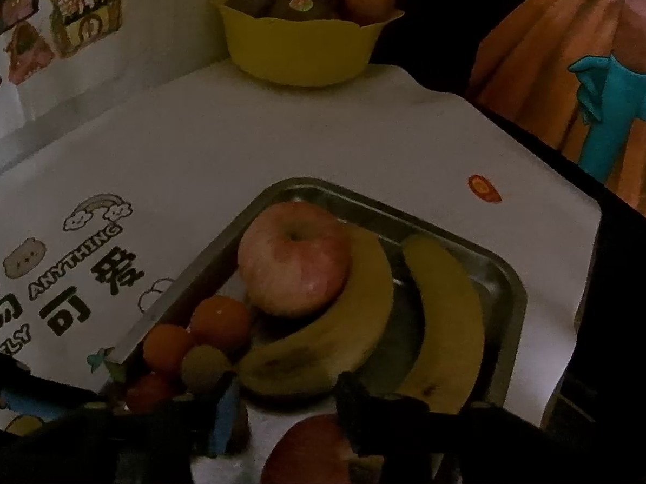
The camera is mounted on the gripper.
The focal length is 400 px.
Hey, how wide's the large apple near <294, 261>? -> The breadth of the large apple near <294, 261> is about 6.3 centimetres.
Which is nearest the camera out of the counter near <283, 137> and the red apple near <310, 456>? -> Looking at the counter near <283, 137> and the red apple near <310, 456>, what sits nearer the lens is the red apple.
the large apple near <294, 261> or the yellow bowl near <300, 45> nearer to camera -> Between the large apple near <294, 261> and the yellow bowl near <300, 45>, the one closer to the camera is the large apple.
